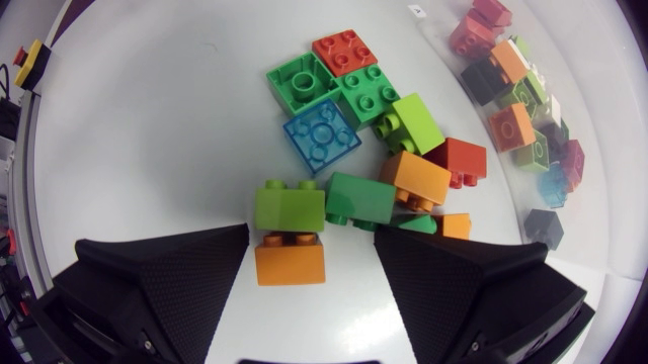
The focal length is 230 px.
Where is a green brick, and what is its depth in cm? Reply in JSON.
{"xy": [290, 205], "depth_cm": 10.1}
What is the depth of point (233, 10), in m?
0.156
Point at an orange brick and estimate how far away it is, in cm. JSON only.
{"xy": [292, 262], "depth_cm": 9.7}
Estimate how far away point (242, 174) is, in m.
0.134
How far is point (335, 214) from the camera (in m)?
0.104
